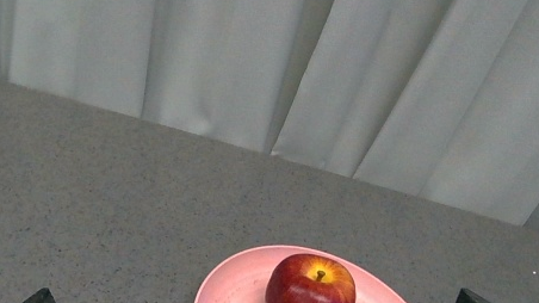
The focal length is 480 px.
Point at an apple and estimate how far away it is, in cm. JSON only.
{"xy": [309, 289], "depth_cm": 38.1}
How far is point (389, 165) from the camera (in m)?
0.682
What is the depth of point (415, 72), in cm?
59.2
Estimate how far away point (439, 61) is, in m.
0.580
